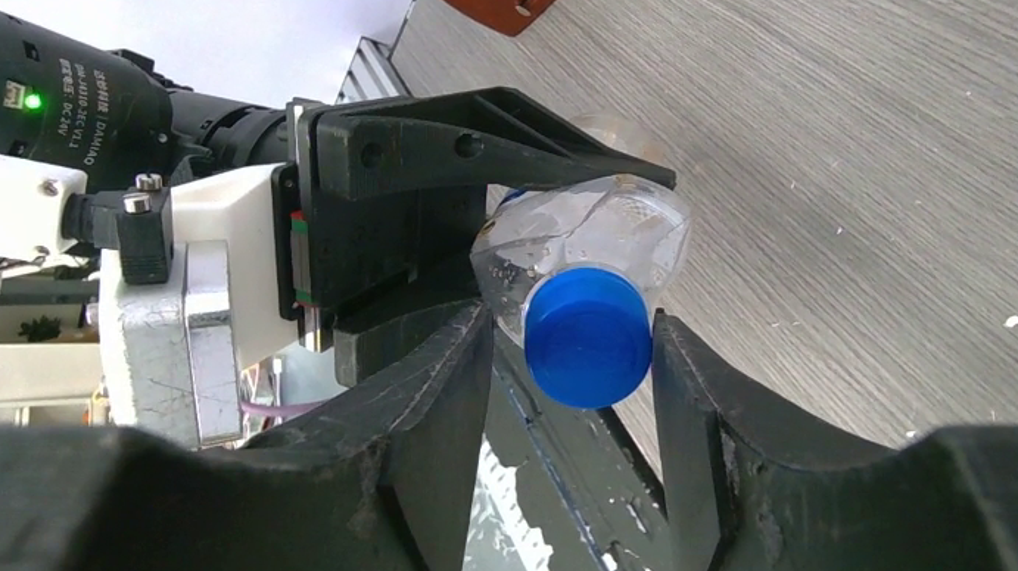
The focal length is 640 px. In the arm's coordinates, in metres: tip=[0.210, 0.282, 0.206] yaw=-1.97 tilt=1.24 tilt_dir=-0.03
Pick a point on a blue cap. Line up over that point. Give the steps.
Blue cap: at (588, 328)
Spot straight below the gripper: (568, 322)
Offset right in the image: about 0.008 m
Offset up in the image: about -0.002 m
Image right, in the arm's axes = (cos(yaw), sin(yaw)) = (cos(-1.97), sin(-1.97)) = (-0.389, -0.921)
Image up, in the arm's axes = (-sin(yaw), cos(yaw)) = (0.921, -0.389)
Move = offset right * image right + offset up * image up = 0.008 * (-0.389, -0.921) + (-0.002) * (0.921, -0.389) = (-0.005, -0.007) m
Target = tip + move = (0.210, 0.282) + (-0.005, -0.007) = (0.205, 0.275) m
Length of the move = sqrt((-0.005)^2 + (-0.007)^2) = 0.009 m
Already lined up (within 0.02 m)? 0.009 < 0.02, so yes
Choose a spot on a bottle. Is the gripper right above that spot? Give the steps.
Bottle: at (579, 247)
Spot straight below the gripper: (568, 322)
Offset right in the image: about -0.038 m
Offset up in the image: about 0.029 m
Image right, in the arm's axes = (cos(yaw), sin(yaw)) = (cos(-1.97), sin(-1.97)) = (-0.389, -0.921)
Image up, in the arm's axes = (-sin(yaw), cos(yaw)) = (0.921, -0.389)
Move = offset right * image right + offset up * image up = -0.038 * (-0.389, -0.921) + 0.029 * (0.921, -0.389) = (0.041, 0.024) m
Target = tip + move = (0.210, 0.282) + (0.041, 0.024) = (0.251, 0.306) m
Length of the move = sqrt(0.041^2 + 0.024^2) = 0.048 m
Lined up (within 0.02 m)? 0.048 >= 0.02, so no
